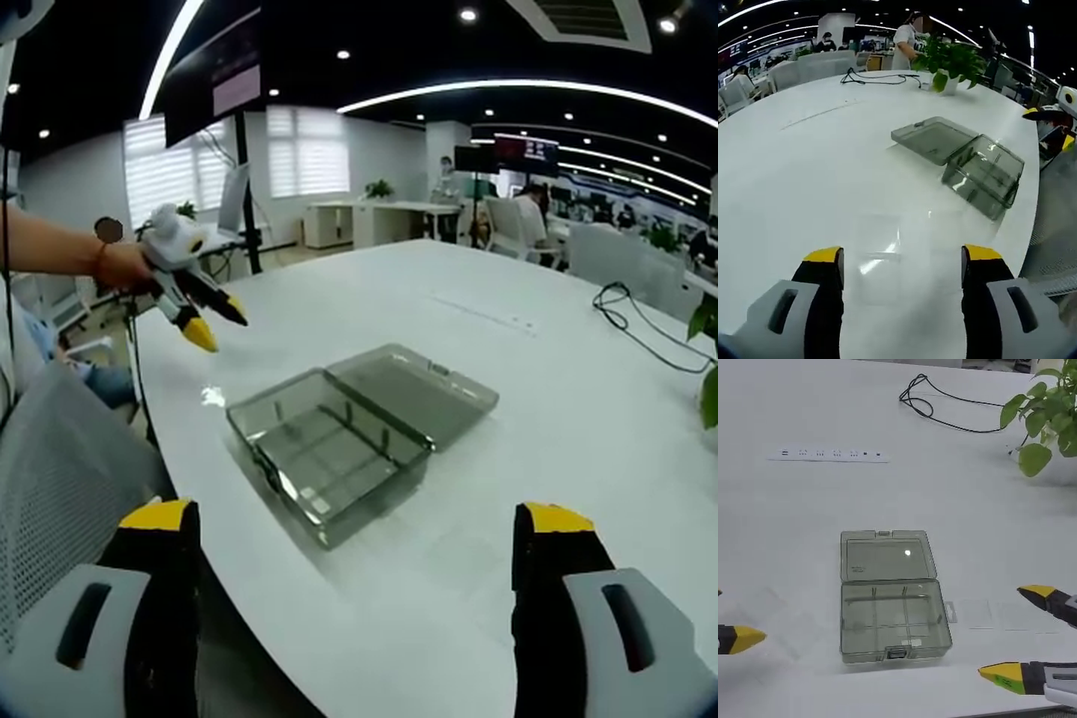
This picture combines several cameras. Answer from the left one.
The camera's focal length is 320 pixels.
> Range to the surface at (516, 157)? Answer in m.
It's roughly 2.050 m from the lens.
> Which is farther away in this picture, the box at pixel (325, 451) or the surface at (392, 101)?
That's the surface at (392, 101).
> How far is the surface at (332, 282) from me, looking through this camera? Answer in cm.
77.8 cm.
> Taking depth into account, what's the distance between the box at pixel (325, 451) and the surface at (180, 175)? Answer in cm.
Around 522.1 cm, point to point.
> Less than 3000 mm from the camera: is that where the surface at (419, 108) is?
No.
